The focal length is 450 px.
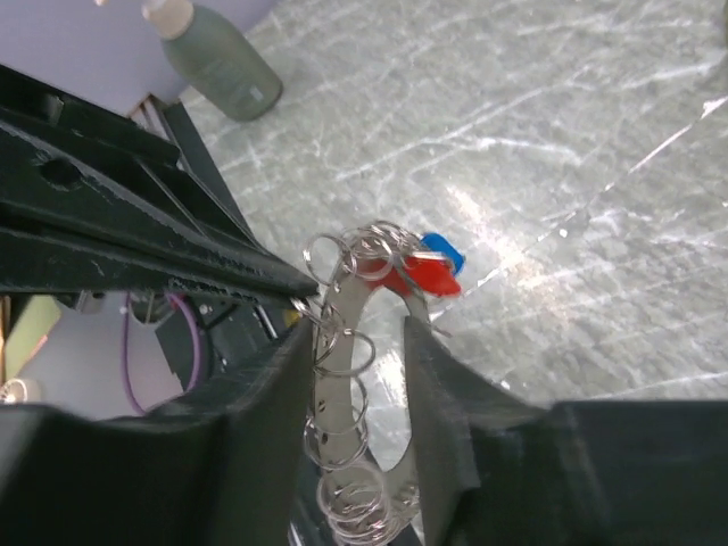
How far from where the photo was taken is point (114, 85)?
643mm

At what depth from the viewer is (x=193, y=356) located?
50.4 cm

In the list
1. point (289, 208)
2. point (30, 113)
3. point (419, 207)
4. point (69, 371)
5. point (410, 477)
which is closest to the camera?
point (30, 113)

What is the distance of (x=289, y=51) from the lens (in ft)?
1.944

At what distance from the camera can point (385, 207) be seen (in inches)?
18.50

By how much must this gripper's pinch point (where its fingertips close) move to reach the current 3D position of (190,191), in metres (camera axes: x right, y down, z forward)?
(-0.066, -0.050, 0.026)

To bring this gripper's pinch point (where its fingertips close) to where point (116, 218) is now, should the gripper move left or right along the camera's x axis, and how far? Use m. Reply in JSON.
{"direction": "left", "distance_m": 0.067}

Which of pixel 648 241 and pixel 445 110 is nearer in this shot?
pixel 648 241

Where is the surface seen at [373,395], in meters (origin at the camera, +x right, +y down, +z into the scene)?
(0.001, 0.116, 0.419)

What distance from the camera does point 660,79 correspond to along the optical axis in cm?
39.9

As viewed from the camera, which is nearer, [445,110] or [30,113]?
[30,113]

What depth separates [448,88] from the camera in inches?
18.98

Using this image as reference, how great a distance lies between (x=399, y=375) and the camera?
16.30 inches

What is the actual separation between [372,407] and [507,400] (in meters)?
0.352

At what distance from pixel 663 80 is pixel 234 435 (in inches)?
18.80

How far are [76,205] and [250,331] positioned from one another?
38.1 centimetres

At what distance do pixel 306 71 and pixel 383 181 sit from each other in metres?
0.208

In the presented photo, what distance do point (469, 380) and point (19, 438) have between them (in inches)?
2.93

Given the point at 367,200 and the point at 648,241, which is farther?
the point at 367,200

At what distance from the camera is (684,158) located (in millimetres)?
373

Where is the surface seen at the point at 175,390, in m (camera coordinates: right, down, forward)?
(-0.222, 0.135, 0.502)

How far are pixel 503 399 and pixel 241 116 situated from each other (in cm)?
57.1

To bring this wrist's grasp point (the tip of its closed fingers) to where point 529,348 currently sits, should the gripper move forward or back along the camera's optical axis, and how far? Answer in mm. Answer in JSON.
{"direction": "forward", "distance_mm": 229}

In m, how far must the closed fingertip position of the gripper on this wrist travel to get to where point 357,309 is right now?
0.017

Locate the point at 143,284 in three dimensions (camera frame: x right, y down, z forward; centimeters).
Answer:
(-6.9, 0.4, 13.4)

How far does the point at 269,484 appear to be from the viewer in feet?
0.290

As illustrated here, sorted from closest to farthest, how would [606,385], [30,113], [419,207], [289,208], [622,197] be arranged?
[30,113] → [606,385] → [622,197] → [419,207] → [289,208]
